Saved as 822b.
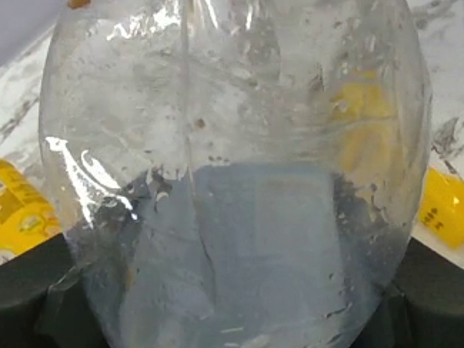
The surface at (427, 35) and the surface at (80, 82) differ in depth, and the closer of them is the surface at (80, 82).
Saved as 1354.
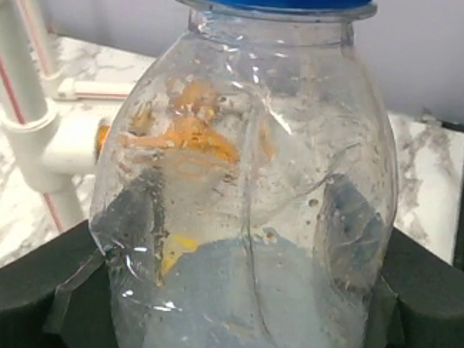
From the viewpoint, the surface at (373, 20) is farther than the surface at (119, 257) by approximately 0.685 meters.
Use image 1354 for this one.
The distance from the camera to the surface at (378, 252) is 0.086 meters.
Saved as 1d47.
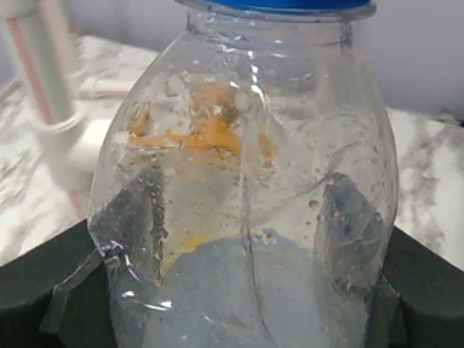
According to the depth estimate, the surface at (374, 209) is 0.087 meters from the camera.
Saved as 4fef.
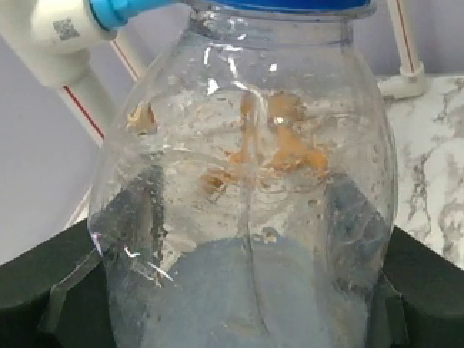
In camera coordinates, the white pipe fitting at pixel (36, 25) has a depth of 0.293 meters.
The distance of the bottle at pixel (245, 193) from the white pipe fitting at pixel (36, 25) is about 0.250 meters.
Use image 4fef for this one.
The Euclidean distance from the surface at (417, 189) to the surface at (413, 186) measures 0.008 meters.
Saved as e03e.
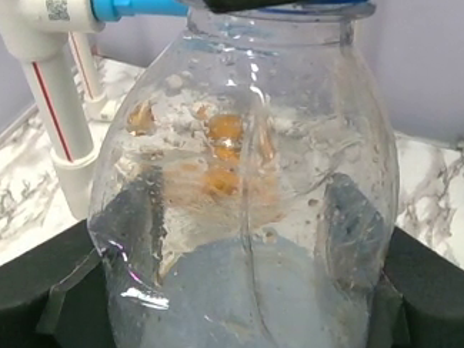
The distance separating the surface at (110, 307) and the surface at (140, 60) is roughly 0.976 meters.
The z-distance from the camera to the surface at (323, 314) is 0.082 meters.
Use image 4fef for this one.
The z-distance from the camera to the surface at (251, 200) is 0.081 meters.
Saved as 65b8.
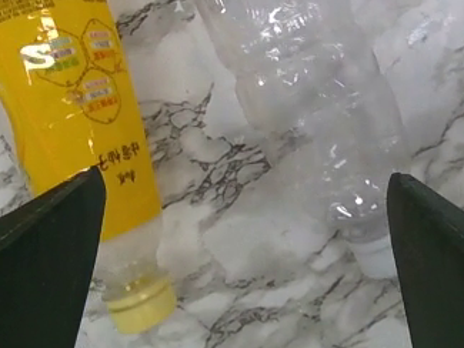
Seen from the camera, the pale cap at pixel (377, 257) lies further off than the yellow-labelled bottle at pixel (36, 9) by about 0.048 meters.
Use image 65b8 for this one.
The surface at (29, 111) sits 0.228 meters from the camera.
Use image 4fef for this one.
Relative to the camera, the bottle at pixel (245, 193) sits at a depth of 0.081 meters.
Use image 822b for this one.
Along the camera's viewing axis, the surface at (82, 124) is 0.079 meters out.
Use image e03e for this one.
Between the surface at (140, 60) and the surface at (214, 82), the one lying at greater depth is the surface at (140, 60).
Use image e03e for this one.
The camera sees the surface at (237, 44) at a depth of 0.079 meters.
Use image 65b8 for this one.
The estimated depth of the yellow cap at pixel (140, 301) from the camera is 0.256 meters.
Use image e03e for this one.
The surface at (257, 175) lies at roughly 0.080 meters from the camera.
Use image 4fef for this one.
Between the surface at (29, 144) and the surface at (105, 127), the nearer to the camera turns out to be the surface at (105, 127).
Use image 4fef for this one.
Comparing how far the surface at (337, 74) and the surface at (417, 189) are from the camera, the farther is the surface at (417, 189).
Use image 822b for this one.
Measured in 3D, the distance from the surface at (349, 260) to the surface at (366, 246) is 0.003 meters.
